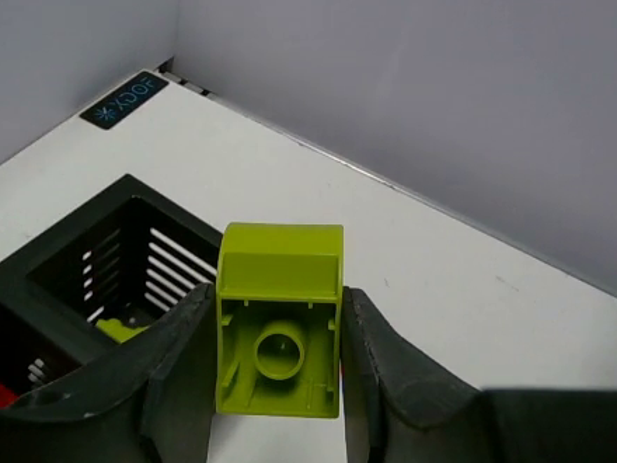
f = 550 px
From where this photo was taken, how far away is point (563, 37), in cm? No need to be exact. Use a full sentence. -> The camera sees point (563, 37) at a depth of 48 centimeters.
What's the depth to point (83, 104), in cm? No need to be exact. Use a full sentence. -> The camera sees point (83, 104) at a depth of 53 centimeters.
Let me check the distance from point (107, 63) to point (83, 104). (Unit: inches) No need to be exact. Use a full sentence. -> Taking depth into account, point (107, 63) and point (83, 104) are 2 inches apart.
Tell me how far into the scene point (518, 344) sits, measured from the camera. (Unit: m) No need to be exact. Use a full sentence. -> In camera coordinates, point (518, 344) has a depth of 0.48 meters.
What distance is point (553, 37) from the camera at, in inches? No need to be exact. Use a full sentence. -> Looking through the camera, point (553, 37) is about 19 inches away.
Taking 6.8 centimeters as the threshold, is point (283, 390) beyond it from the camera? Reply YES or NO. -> YES.
